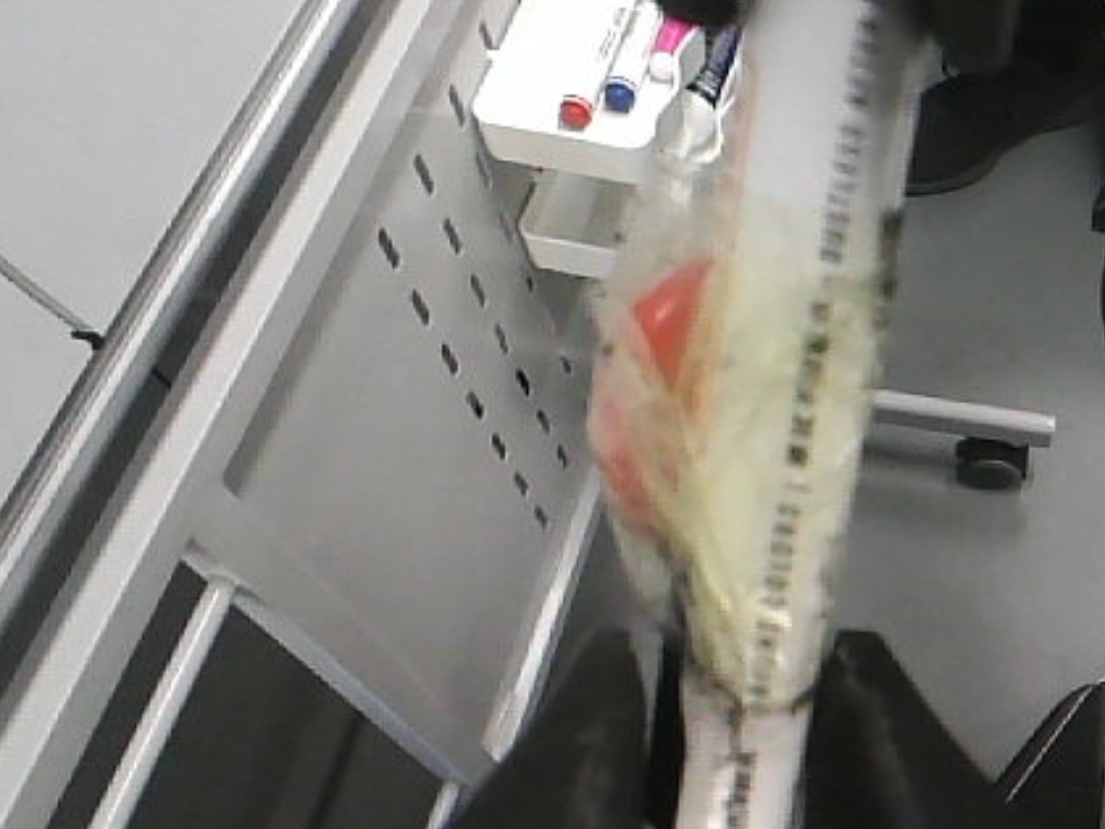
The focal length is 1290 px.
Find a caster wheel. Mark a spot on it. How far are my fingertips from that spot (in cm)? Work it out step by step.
Where the fingertips would meet: pixel (726, 724), depth ≈ 11.6 cm
Caster wheel: pixel (987, 467), depth ≈ 119.6 cm
Ahead = object depth − fingertip depth = 119.6 − 11.6 = 108.0 cm
Right of the fingertips ≈ 23.8 cm
Down from the fingertips ≈ 7.0 cm
Total distance = √(ahead² + right² + down²) = √(108.0² + 23.8² + 7.0²) = 110.8 cm
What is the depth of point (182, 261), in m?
0.391
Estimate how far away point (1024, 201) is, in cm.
141.4
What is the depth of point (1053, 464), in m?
1.234
